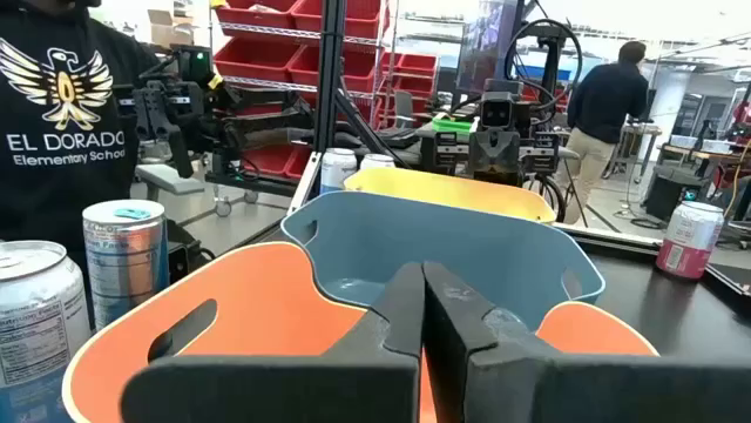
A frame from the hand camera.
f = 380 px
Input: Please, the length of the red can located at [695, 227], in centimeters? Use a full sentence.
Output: End to end, the red can located at [695, 227] spans about 13.0 centimeters.
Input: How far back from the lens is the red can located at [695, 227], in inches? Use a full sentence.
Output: Looking through the camera, the red can located at [695, 227] is about 24.8 inches away.
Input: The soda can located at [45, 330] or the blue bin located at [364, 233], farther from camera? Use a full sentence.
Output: Between the soda can located at [45, 330] and the blue bin located at [364, 233], the more distant from the lens is the blue bin.
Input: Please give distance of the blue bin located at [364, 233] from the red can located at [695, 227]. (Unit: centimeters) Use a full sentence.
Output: The blue bin located at [364, 233] and the red can located at [695, 227] are 57.6 centimeters apart.
